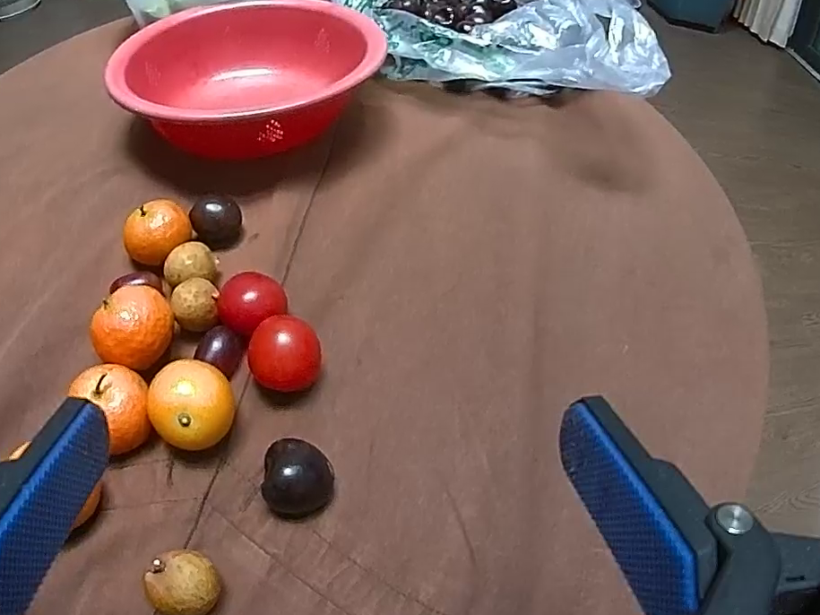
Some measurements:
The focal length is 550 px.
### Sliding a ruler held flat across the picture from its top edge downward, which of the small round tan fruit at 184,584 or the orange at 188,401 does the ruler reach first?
the orange

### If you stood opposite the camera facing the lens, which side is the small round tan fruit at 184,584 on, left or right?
right

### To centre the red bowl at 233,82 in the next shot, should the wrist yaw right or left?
left

